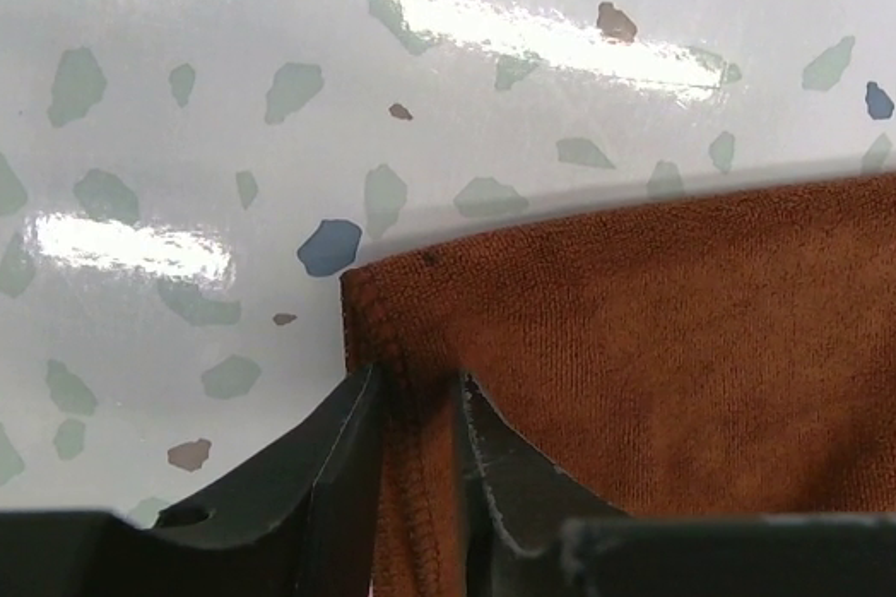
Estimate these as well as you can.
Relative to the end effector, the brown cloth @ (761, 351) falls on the right.
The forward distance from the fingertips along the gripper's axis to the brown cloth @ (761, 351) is 2.0 cm.
